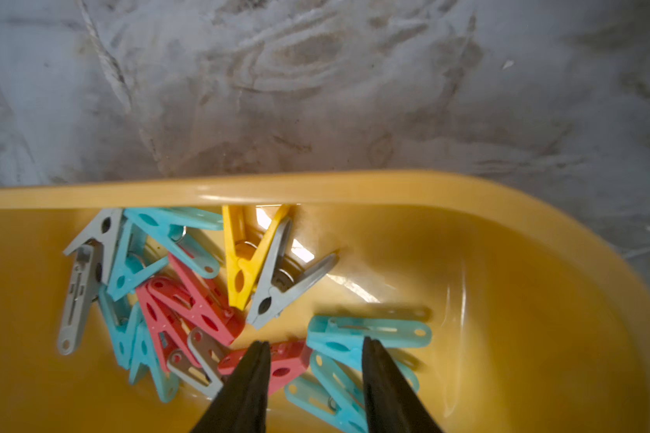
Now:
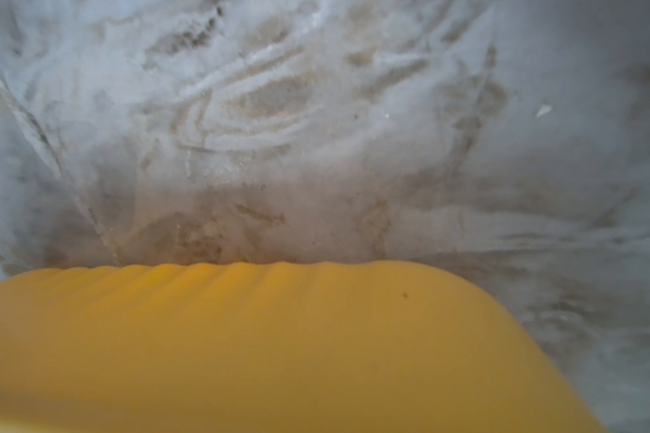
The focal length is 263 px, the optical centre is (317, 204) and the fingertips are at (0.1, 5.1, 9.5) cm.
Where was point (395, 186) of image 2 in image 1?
[398, 121]
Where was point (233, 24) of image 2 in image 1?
out of view
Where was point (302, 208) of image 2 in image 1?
[326, 139]
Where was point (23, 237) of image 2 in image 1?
[88, 164]
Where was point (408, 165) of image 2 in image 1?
[409, 105]
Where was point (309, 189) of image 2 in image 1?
[332, 123]
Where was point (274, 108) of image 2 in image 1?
[311, 57]
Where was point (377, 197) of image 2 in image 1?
[385, 130]
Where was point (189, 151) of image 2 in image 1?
[241, 91]
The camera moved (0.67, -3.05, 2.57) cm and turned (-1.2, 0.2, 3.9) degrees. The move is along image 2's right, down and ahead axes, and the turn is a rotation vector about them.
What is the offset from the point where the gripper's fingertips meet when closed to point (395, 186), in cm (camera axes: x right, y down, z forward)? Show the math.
Same point in image 1: (398, 121)
Lens distortion: small, but non-square pixels can throw off triangulation
Depth ≈ 8.0 cm
Right of the camera = (x - centre x) · depth / focal length = (395 - 317) · 8.0 / 263 = 2.4 cm
Down from the camera = (y - centre y) · depth / focal length = (186 - 204) · 8.0 / 263 = -0.5 cm
From the fingertips = (right, down, depth) - fingertips = (2.4, -0.5, 8.0) - (0.1, 5.1, 9.5) = (2.3, -5.6, -1.5) cm
If I closed now, would that point be between the fingertips? no
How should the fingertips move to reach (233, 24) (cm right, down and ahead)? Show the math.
Same point in image 1: out of view, so can't triangulate
Depth ≈ 7.7 cm
Right of the camera ≈ -2.5 cm
Down from the camera ≈ -4.9 cm
From the fingertips = (right, down, depth) - fingertips = (-2.5, -4.9, 7.7) - (0.1, 5.1, 9.5) = (-2.6, -10.0, -1.8) cm
If I closed now, would that point be between the fingertips? no
